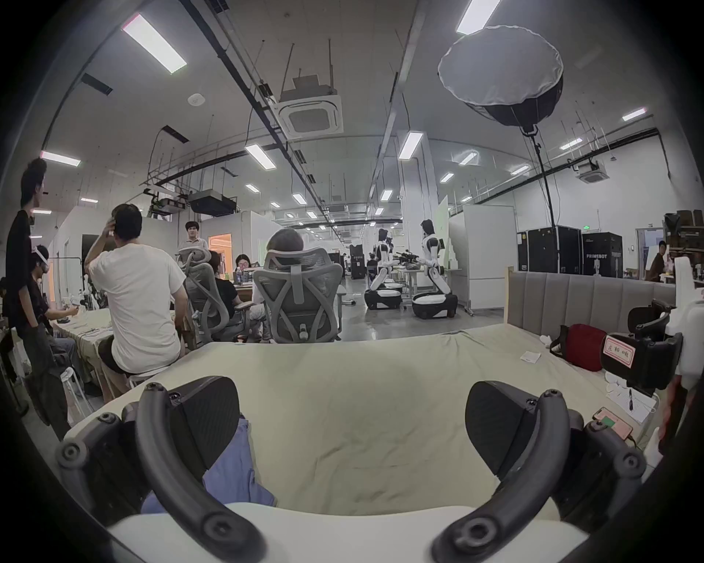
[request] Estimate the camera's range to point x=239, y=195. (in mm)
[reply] 6669 millimetres
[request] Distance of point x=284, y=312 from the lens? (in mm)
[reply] 1272 millimetres
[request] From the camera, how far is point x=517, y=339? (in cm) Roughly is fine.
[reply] 87 centimetres
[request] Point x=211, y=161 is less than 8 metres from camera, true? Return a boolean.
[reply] True
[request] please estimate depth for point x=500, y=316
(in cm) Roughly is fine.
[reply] 267 centimetres
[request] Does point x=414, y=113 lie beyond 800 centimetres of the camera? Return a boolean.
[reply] False
